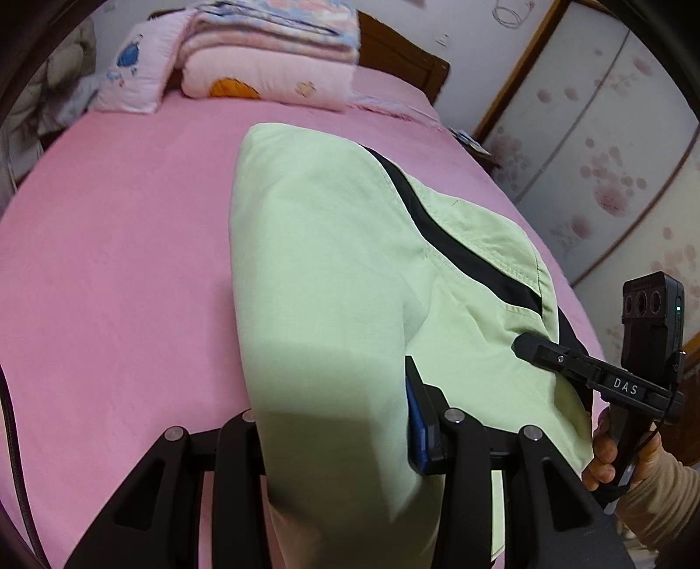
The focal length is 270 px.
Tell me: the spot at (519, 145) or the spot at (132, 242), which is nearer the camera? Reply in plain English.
That's the spot at (132, 242).

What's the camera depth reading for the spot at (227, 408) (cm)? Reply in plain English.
The spot at (227, 408) sits about 27.8 cm away.

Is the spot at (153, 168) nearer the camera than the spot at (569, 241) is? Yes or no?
Yes.

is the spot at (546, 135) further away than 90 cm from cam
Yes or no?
Yes.

